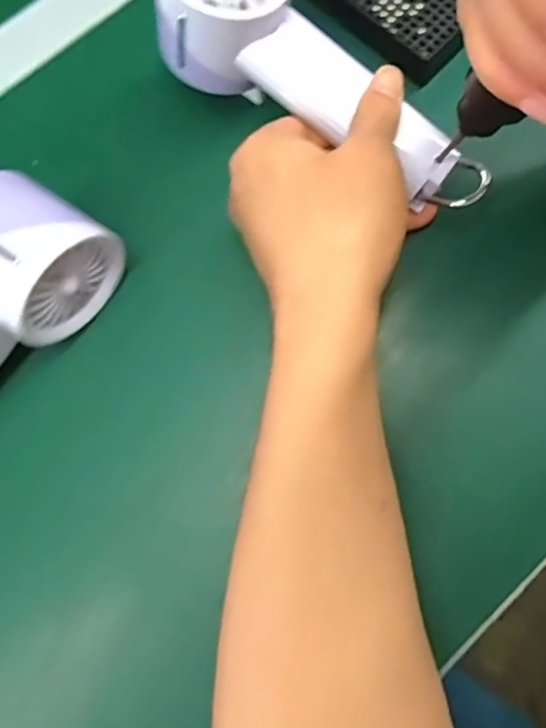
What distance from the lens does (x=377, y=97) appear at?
257 mm

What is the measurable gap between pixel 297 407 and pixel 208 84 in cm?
18.5

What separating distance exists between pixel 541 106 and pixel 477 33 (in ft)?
0.102

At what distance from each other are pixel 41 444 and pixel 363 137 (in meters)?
0.303

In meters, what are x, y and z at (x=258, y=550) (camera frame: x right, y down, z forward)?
(-0.002, 0.067, 0.224)

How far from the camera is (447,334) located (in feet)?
1.033

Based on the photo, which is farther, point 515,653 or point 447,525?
point 515,653

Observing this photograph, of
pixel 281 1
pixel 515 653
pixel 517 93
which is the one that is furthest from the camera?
pixel 515 653

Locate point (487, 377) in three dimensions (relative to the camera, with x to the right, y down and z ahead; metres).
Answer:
(0.123, 0.005, 0.310)

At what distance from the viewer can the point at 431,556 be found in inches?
11.32

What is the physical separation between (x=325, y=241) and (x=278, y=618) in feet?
0.467

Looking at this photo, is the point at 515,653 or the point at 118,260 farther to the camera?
the point at 515,653

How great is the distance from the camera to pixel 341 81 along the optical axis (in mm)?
275

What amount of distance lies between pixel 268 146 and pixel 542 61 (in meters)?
0.118

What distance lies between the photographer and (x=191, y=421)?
47.2 cm

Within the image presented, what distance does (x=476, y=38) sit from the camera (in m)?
0.170

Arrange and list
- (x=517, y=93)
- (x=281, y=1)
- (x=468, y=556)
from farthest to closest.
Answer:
(x=468, y=556), (x=281, y=1), (x=517, y=93)

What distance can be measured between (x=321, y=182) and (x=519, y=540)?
0.662ft

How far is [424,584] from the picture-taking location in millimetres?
281

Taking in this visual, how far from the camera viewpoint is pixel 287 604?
0.723 feet

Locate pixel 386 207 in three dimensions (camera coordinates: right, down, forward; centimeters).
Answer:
(4.9, -6.5, 22.6)

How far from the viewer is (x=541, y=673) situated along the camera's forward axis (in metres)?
0.421
